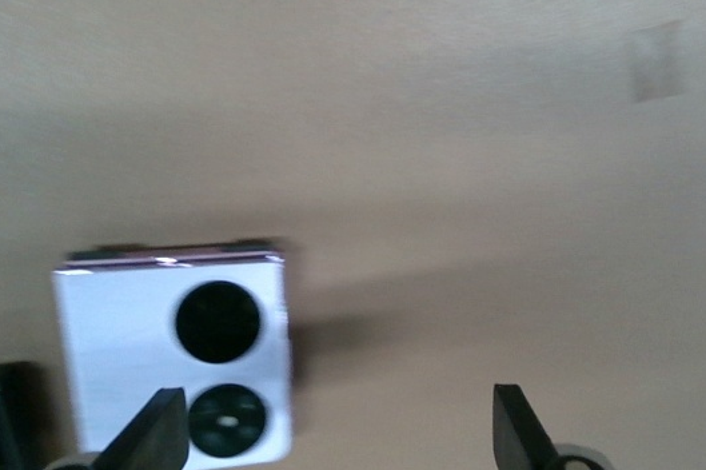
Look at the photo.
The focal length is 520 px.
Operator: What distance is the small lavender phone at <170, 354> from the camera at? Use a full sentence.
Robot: From where the picture was taken, the small lavender phone at <170, 354> is about 185 mm away.
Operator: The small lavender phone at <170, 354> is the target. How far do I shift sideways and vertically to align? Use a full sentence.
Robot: To face the small lavender phone at <170, 354> head-on, the hand should translate 63 mm left and 5 mm up.
